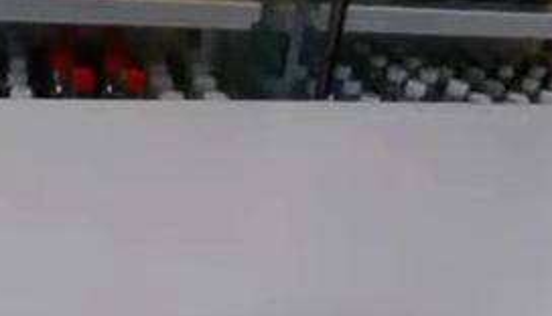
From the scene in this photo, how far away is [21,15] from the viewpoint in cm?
85.9

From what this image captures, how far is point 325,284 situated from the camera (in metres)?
0.289

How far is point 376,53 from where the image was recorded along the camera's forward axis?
131.2 cm

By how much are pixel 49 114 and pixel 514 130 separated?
312 millimetres

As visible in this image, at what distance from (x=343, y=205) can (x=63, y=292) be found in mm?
158

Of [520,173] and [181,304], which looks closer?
[181,304]

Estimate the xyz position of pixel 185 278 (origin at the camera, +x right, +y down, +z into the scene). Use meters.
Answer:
(-0.038, 0.050, 0.272)

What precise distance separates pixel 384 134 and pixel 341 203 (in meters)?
0.101

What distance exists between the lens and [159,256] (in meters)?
0.282

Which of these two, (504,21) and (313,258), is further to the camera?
(504,21)

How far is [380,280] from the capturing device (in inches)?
11.84

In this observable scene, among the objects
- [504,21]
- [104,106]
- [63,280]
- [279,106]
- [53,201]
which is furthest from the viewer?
[504,21]

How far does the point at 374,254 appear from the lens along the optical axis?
0.318m

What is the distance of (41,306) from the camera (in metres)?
0.239

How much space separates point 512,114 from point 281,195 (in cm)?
24.0

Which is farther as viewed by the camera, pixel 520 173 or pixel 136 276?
pixel 520 173

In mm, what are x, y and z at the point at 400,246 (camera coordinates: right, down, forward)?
(58, 43, 328)

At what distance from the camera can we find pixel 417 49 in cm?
137.1

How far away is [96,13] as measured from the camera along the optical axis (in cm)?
89.2

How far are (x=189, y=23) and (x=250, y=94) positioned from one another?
0.176 metres

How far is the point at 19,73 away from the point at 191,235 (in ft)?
2.553

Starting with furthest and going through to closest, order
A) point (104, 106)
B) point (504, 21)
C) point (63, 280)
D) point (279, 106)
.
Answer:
point (504, 21) > point (279, 106) > point (104, 106) > point (63, 280)

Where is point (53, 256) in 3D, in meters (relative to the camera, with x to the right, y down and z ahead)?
(-0.093, 0.041, 0.268)
